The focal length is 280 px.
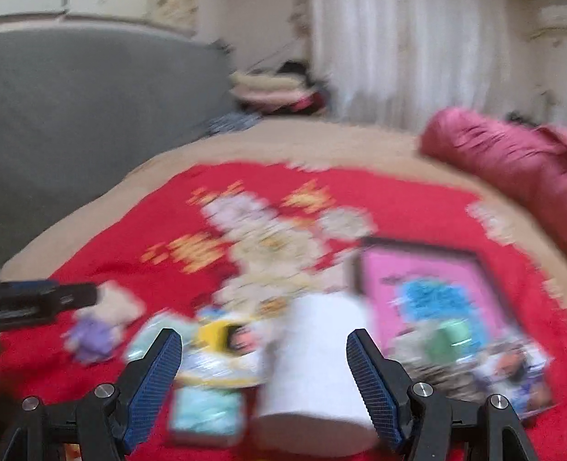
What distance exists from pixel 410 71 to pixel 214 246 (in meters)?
2.846

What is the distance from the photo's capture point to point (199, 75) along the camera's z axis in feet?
4.350

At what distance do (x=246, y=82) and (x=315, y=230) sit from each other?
1.705 meters

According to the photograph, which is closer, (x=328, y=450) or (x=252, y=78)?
(x=328, y=450)

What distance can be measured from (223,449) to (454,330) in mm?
235

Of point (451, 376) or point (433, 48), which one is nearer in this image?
point (451, 376)

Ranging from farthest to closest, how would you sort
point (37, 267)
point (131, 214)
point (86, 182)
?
1. point (86, 182)
2. point (131, 214)
3. point (37, 267)

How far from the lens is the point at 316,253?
43.6 centimetres

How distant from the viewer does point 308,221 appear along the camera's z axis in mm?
532

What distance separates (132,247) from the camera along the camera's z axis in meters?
0.420

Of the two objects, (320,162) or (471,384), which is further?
(320,162)

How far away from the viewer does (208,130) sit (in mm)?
1430

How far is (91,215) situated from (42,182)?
0.577 ft

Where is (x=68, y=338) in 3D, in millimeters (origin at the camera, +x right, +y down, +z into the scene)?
(-234, 112, 223)

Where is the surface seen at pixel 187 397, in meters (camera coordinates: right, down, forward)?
(-0.077, 0.135, 0.191)

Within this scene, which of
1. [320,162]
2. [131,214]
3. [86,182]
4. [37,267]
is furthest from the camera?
[320,162]

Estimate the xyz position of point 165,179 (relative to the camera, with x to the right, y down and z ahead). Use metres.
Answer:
(-0.322, -0.146, 0.726)

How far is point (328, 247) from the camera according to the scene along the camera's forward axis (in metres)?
0.451

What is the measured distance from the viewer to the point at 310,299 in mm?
244

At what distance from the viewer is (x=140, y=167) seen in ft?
2.860

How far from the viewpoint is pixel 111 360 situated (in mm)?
234

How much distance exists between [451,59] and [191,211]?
305.9 centimetres

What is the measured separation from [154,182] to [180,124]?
23.17 inches
